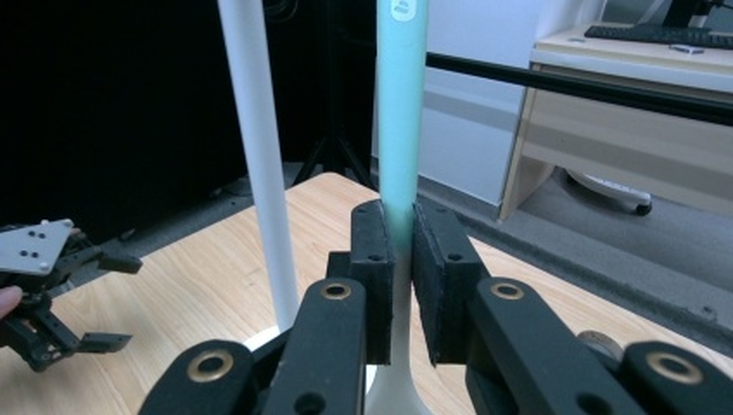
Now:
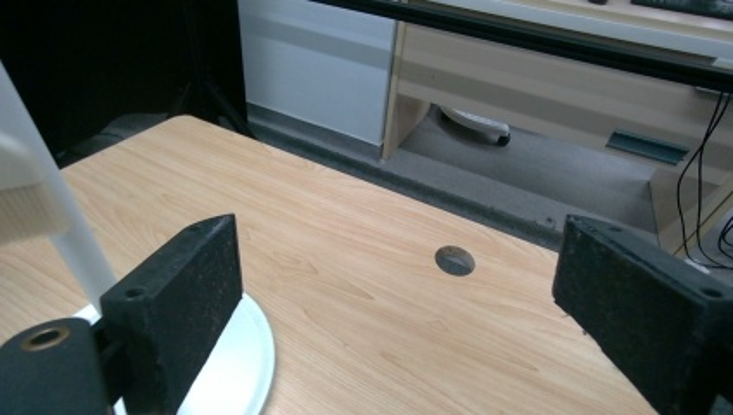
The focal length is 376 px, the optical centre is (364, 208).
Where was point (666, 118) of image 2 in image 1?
out of view
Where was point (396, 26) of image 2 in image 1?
[526, 91]
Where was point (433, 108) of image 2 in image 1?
[557, 170]
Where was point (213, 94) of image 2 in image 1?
[344, 148]
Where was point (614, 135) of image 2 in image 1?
out of view
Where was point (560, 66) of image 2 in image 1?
[727, 134]
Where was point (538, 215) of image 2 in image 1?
[691, 301]
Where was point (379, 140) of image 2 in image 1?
[498, 200]
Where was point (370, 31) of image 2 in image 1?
[498, 96]
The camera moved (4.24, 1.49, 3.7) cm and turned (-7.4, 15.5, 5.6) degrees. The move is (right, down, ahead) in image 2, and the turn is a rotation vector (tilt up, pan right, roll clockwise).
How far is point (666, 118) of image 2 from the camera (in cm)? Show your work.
In image 1: out of view, so can't triangulate
Estimated depth ≈ 111.5 cm
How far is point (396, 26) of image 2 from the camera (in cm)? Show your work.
In image 1: (526, 91)
Lens distortion: small
Without the rotation = (526, 91) rotated by (7.4, -15.5, -5.6) degrees = (407, 35)
Disparity in x = 407 − 396 = 11 px
Pixels from centre = 407 − 364 = 43 px
Depth = (focal length × move right − pixels from centre × move ahead) ÷ disparity = (376 × 4.24 − 43 × 3.7) ÷ 11 = (1594.24 − 159.1) ÷ 11 = 1435.14 ÷ 11 = 130.5 cm
